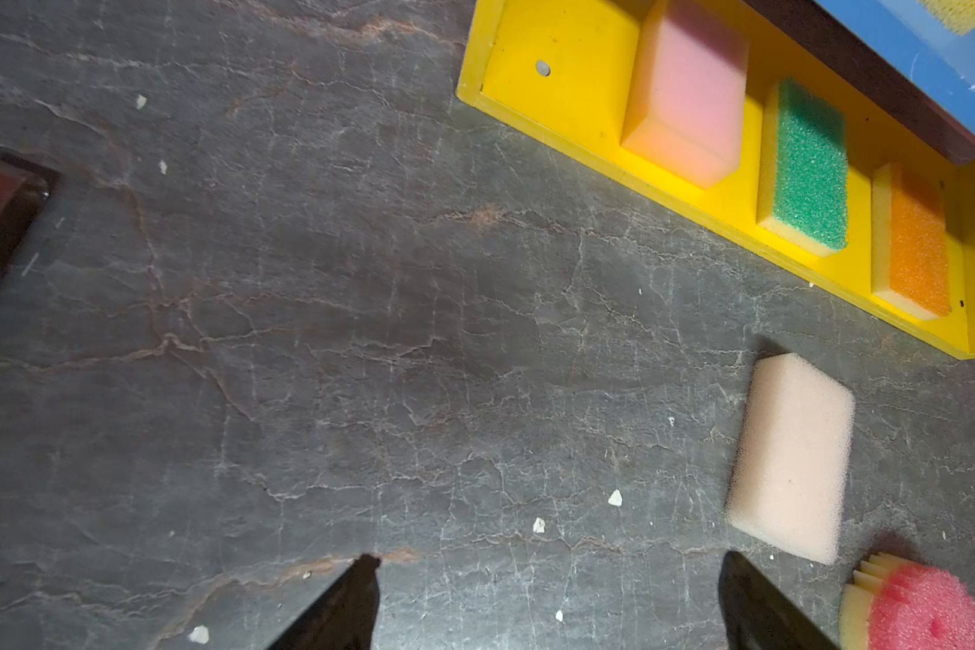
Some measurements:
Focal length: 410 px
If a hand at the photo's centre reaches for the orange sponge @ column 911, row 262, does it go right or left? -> right
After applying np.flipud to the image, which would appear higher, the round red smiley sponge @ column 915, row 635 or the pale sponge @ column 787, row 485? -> the round red smiley sponge
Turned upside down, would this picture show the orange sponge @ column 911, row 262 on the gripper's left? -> yes
